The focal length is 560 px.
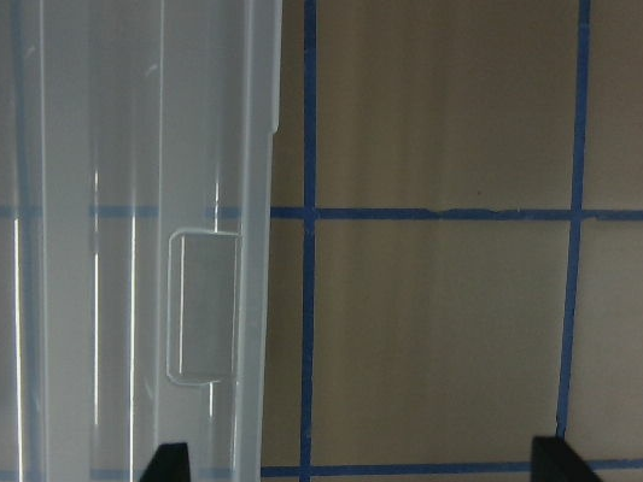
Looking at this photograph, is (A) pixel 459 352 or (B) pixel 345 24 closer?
(B) pixel 345 24

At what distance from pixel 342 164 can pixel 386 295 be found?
0.405ft

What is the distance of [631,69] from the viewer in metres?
0.485

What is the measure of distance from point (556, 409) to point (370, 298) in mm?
206

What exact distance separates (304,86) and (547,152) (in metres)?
0.219

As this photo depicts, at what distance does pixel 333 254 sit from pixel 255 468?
0.671 ft

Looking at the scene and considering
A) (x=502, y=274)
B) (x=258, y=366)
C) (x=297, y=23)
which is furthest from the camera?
(x=502, y=274)

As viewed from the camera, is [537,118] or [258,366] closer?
[258,366]

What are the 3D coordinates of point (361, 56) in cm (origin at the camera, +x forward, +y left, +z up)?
(47.3, -3.4, 15.6)

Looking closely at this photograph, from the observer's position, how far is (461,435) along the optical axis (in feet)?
1.700

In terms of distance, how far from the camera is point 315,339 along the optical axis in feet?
1.643

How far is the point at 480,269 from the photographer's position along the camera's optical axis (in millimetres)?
500

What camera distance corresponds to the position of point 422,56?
18.69 inches

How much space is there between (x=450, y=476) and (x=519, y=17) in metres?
0.418

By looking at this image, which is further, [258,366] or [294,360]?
[294,360]

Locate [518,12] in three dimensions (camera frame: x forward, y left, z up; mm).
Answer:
(474, -167, 194)

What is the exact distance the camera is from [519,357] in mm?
511

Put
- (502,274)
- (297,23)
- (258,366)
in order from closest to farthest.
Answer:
(258,366)
(297,23)
(502,274)

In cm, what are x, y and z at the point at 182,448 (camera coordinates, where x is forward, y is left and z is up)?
(14.0, 3.5, -5.3)

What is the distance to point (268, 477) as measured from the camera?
1.690ft

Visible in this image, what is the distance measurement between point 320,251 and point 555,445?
36.1 cm

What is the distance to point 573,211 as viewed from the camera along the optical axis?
49.7cm

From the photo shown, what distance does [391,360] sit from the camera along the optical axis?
506 mm
